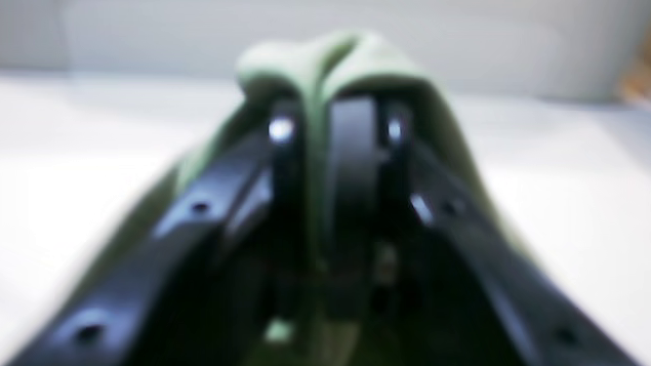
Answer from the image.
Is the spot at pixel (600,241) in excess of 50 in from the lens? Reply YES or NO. NO.
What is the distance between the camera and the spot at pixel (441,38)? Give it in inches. Approximately 24.6 in.
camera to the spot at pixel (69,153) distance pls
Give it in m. Its depth is about 0.498 m.
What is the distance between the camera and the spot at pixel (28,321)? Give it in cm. The depth is 37.1 cm.
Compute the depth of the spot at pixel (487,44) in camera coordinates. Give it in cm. The spot at pixel (487,44) sits about 63.9 cm away.
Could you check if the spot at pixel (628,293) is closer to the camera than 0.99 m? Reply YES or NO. YES.
